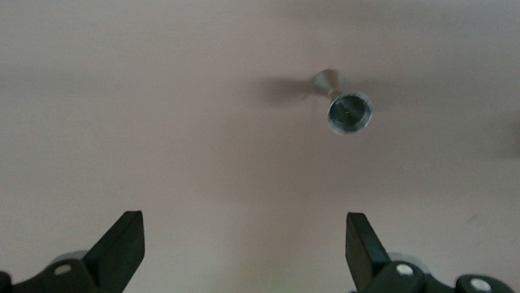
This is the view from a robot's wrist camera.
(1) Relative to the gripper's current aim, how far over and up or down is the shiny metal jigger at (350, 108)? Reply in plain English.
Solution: The lateral and vertical move bringing the gripper in line with the shiny metal jigger at (350, 108) is 10.3cm right and 3.7cm up.
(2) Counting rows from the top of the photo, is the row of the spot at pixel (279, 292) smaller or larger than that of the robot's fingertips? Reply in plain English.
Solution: The row number is larger for the spot at pixel (279, 292).
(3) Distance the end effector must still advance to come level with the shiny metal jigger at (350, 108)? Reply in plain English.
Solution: To be level with the shiny metal jigger at (350, 108), the gripper must still advance 21.7cm.
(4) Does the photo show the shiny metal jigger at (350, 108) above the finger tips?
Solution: Yes.
